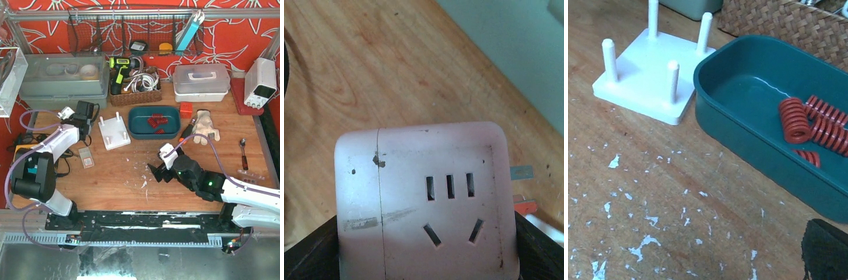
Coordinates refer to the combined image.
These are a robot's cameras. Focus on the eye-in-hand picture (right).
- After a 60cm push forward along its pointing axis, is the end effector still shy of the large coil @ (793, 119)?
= no
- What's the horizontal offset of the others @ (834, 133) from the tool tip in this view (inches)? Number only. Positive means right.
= 7.1
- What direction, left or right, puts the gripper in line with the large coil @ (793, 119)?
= right
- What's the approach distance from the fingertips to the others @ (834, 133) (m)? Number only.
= 0.214
